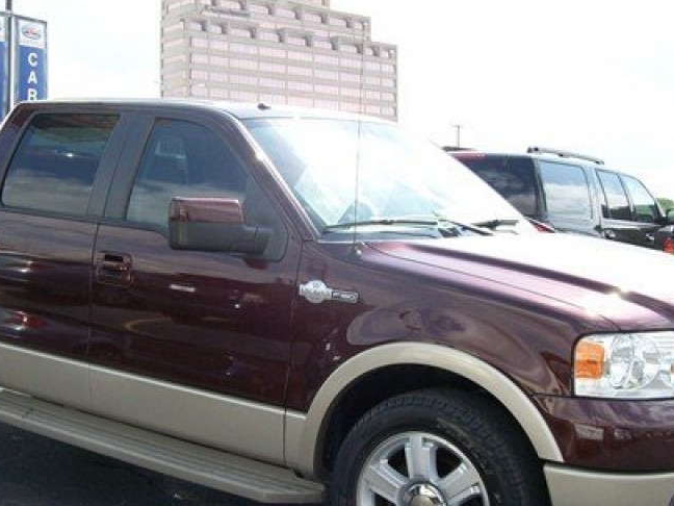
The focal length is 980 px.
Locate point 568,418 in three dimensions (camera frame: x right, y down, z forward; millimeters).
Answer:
(758, 541, 3250)

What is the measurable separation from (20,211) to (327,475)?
2126mm

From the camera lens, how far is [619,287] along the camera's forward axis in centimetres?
351

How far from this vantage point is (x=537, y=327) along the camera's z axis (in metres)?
3.33

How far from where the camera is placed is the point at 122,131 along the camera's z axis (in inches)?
184

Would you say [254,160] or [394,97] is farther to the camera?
[394,97]

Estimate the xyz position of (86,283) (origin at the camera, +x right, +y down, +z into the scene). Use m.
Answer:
(-1.15, 0.14, 4.49)

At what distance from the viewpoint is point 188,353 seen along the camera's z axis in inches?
162

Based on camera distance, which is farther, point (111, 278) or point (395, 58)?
point (395, 58)

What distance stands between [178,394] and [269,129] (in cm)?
122

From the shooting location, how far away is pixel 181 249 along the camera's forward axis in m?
4.04

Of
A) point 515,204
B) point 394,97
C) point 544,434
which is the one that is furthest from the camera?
point 515,204

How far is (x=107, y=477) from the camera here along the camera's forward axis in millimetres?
5150

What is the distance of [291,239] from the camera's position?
392cm

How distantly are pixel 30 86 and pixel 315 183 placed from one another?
57.5 ft

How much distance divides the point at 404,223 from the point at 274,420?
0.99 metres

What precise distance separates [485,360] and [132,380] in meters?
1.70

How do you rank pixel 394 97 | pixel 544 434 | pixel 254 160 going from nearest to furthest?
pixel 544 434, pixel 254 160, pixel 394 97

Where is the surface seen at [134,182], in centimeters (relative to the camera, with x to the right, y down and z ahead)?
(-94, -33, 453)

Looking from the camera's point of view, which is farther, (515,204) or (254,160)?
(515,204)

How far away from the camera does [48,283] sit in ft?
15.2

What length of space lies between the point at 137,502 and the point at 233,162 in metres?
1.77

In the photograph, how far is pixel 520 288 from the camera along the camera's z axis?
3.47 meters
